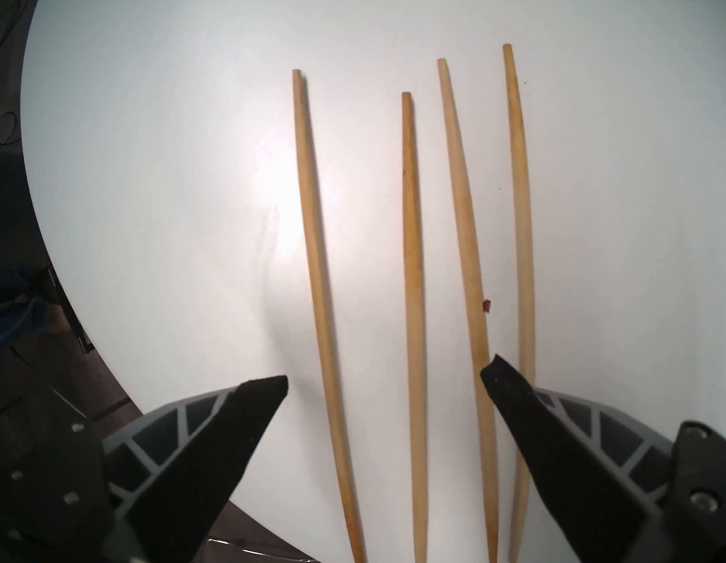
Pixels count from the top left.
The depth of the table at (x=154, y=152) is 123 mm.
Of point (x=318, y=557) and point (x=371, y=68), the lower depth value goes to point (x=371, y=68).
Taking point (x=520, y=404) as the reference, point (x=261, y=230) is farther away by 39 mm.
A straight line from the table at (x=154, y=152) to point (x=371, y=68) would be 88 mm long.
Point (x=178, y=384) and point (x=594, y=81) differ in depth, and the closer of them is point (x=594, y=81).
Relative to the camera, point (x=238, y=489) sits at a depth of 145 mm.
